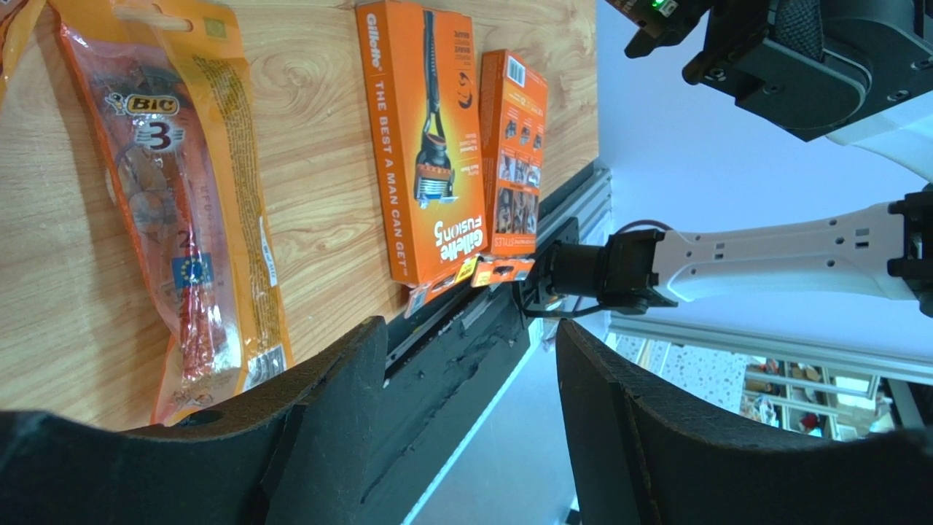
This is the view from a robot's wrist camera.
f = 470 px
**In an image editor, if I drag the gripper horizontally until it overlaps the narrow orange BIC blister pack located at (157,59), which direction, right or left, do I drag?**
left

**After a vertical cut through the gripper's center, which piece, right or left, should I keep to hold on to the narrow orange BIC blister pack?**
left

